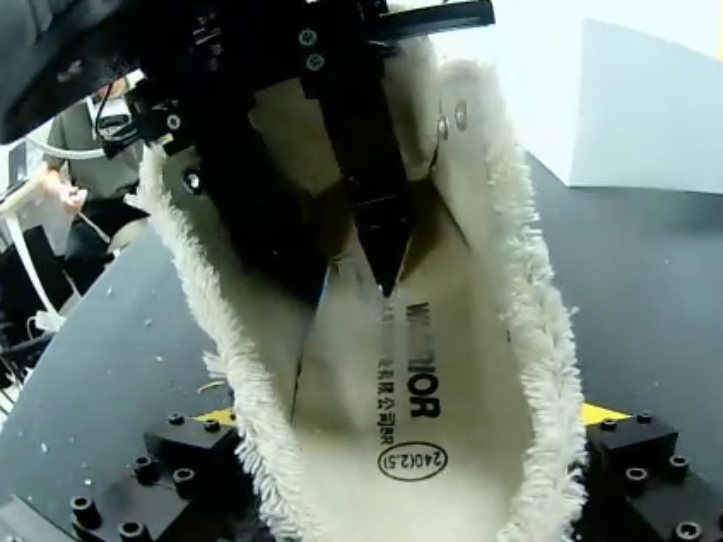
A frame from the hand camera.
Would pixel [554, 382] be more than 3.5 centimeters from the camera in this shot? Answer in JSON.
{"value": true}
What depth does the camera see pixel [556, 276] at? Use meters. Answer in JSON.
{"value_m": 0.163}
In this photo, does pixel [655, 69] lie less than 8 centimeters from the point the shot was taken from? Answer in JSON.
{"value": false}
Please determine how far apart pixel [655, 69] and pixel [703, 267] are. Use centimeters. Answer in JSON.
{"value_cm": 16.3}
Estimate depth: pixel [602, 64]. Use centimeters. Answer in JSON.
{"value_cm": 18.7}
